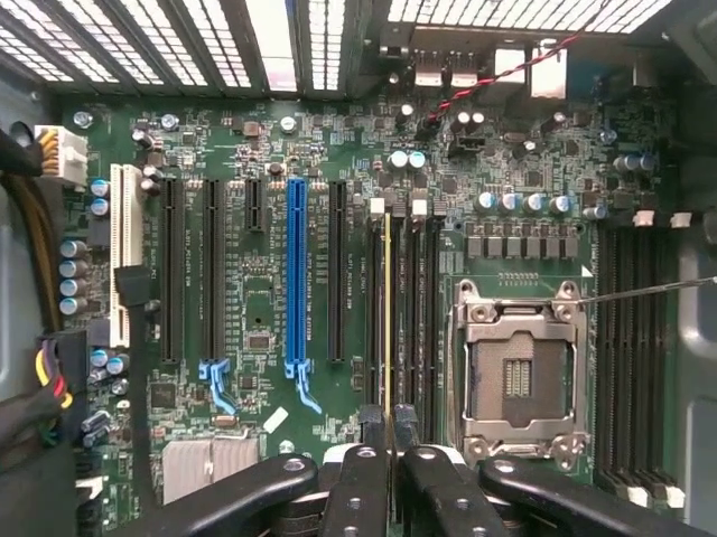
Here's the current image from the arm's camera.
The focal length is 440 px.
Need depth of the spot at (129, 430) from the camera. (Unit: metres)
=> about 0.219 metres
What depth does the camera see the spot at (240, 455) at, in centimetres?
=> about 21.6 centimetres
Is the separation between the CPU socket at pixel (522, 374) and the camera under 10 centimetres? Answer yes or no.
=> no
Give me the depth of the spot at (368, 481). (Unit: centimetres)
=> about 9.5 centimetres
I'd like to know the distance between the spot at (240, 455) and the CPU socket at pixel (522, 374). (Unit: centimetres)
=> about 15.0 centimetres
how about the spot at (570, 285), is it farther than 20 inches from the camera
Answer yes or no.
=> no
